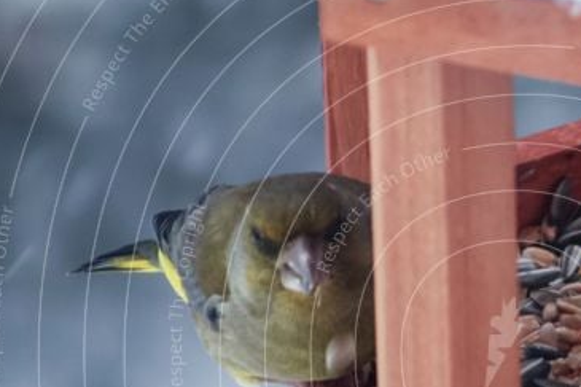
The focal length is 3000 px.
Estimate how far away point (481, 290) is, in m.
0.707
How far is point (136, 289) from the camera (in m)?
0.832
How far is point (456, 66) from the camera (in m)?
0.675
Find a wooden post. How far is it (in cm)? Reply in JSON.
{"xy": [449, 311], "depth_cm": 70.5}
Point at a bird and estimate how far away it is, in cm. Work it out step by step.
Location: (269, 276)
Opposite edges: (85, 263), (371, 308)
Size in the image = √((371 - 85)² + (308 - 263)²) = 290 px
Real size ≈ 7.6 cm
Depth = focal length · real size / size in the image = 3000 · 7.6 / 290 = 78.6 cm
